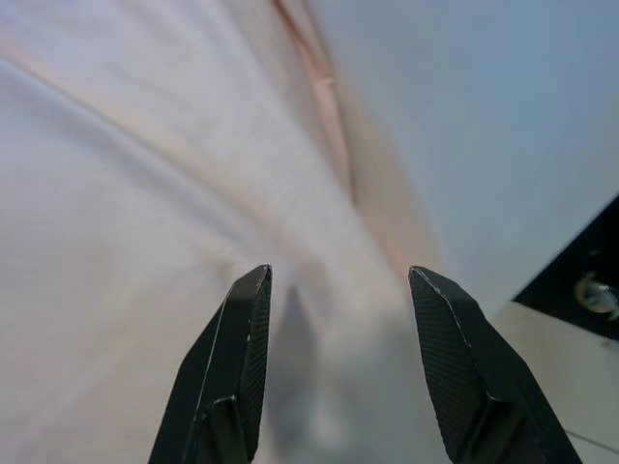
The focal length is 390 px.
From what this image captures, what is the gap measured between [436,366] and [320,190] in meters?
0.097

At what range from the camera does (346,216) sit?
0.159 m

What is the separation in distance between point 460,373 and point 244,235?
105 millimetres

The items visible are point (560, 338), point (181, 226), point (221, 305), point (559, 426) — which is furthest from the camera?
point (560, 338)

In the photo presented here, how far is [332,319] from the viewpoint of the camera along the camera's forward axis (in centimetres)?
14.1

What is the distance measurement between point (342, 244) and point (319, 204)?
1.9cm

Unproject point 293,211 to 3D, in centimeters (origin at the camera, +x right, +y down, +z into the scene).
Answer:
(-0.5, -0.7, 16.8)

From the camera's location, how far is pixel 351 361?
5.60 inches

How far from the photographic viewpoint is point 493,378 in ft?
0.251

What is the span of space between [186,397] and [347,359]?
82mm

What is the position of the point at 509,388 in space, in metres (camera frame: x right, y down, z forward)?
(0.039, 0.031, 0.075)

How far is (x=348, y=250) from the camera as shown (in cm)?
15.9

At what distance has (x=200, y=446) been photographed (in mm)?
67

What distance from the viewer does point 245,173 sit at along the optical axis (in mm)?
167

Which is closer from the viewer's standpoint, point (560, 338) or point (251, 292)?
point (251, 292)

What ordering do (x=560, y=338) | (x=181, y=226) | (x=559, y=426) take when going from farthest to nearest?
(x=560, y=338) > (x=181, y=226) > (x=559, y=426)

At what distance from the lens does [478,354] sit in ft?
0.260

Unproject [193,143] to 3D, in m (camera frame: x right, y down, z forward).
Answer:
(-0.041, -0.031, 0.144)

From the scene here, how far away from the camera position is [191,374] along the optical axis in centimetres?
7.5

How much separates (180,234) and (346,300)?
0.220 ft

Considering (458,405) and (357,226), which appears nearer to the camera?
(458,405)

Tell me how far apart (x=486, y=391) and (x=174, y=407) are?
0.056 m
